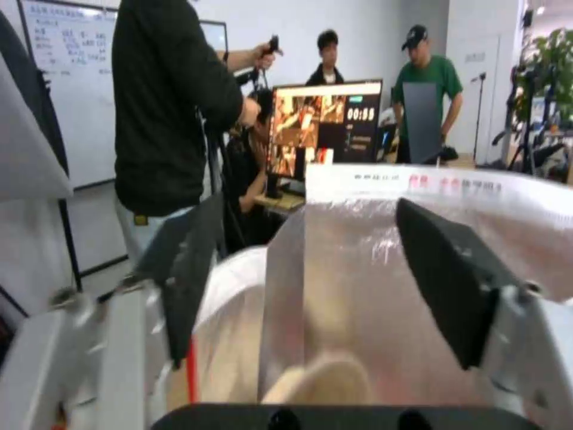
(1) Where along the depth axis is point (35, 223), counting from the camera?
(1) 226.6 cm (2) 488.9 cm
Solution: (1)
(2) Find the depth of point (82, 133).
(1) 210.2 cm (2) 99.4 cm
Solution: (1)
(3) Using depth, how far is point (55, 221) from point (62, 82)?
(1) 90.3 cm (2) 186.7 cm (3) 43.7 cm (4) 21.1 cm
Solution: (1)
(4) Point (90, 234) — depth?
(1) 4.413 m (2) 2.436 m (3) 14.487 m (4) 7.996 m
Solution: (2)
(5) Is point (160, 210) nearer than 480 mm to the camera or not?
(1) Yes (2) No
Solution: (2)
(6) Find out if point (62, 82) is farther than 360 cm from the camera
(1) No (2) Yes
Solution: (1)
